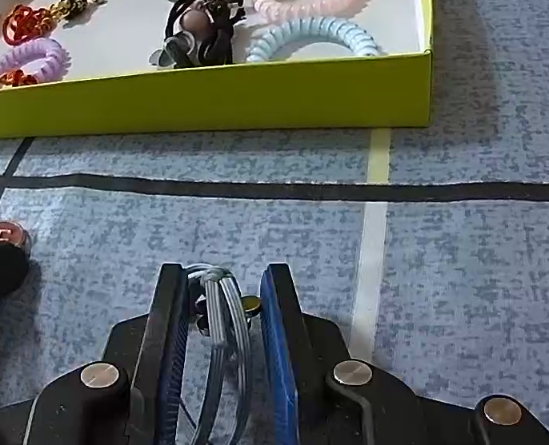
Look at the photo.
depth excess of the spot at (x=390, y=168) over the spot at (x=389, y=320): 0.026 metres.
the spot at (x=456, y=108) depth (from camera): 0.164 metres.
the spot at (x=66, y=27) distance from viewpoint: 0.251 metres.
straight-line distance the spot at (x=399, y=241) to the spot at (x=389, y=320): 0.025 metres.
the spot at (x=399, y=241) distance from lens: 0.142 metres.
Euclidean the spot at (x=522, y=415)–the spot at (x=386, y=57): 0.106 metres.
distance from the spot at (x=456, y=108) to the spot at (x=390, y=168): 0.036 metres.
